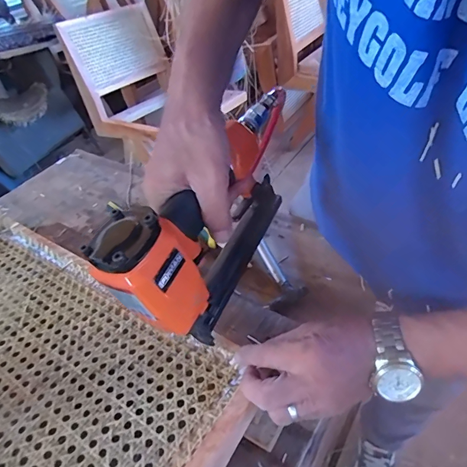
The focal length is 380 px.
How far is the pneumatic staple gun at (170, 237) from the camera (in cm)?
38.3
